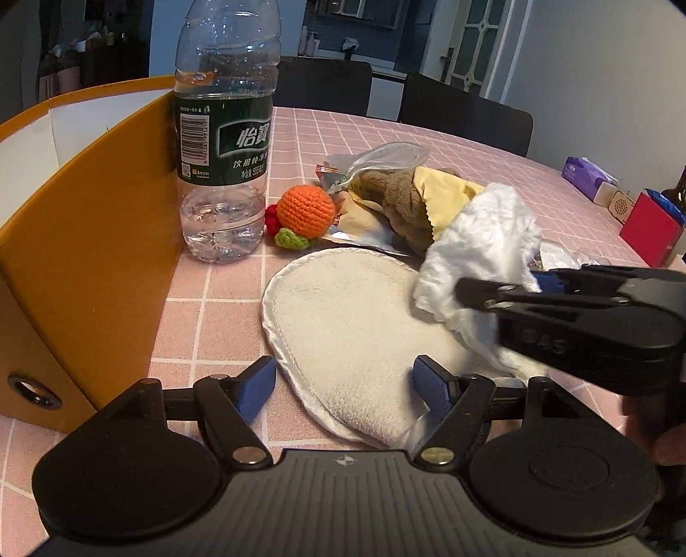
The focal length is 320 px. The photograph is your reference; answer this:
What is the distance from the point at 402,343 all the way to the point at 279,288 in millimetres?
83

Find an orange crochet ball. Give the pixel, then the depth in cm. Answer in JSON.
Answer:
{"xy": [305, 210], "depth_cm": 21.6}

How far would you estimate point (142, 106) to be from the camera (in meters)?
0.23

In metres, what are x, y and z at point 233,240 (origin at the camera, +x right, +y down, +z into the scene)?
(-0.077, -0.031, 0.209)

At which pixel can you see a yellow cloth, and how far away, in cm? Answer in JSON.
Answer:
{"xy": [441, 193], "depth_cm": 23.3}

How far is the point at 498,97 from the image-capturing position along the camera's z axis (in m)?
1.06

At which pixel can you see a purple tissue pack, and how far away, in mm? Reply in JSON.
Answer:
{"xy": [585, 171], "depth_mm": 635}

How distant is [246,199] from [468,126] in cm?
76.2

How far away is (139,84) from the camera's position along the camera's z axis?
0.22 meters

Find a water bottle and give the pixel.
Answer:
(223, 142)

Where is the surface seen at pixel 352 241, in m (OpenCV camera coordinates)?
(0.005, -0.034, 0.246)

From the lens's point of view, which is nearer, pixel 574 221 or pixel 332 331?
pixel 332 331

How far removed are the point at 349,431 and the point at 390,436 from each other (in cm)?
2.0

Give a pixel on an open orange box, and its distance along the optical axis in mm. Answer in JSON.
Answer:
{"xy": [86, 223], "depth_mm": 80}

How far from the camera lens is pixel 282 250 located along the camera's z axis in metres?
0.24

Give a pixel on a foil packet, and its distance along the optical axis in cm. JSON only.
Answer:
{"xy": [355, 223], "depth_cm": 24.8}

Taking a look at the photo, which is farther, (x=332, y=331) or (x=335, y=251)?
(x=335, y=251)

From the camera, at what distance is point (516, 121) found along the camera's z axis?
28.83 inches

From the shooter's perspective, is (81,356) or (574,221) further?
(574,221)

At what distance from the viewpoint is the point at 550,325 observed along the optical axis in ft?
0.35

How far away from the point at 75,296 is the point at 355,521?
10.2 cm

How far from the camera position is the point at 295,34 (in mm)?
1379

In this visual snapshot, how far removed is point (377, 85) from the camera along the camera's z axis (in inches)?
67.23
